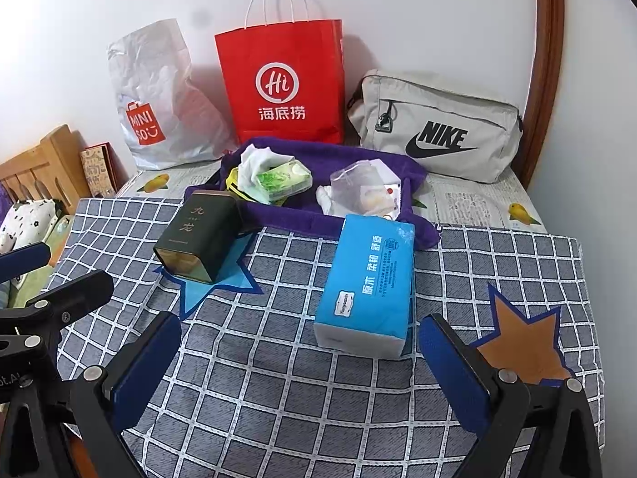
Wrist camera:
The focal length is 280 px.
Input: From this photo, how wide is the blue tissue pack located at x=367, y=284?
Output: Approx. 3.5 inches.
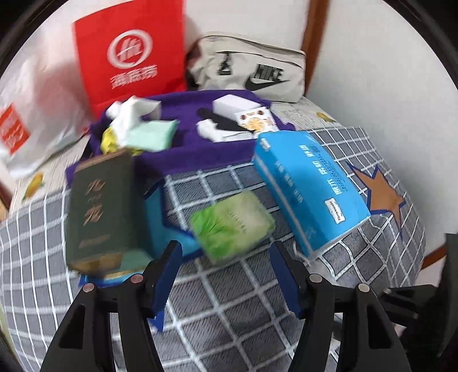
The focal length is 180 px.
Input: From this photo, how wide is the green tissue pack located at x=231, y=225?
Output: Approx. 3.0 inches.
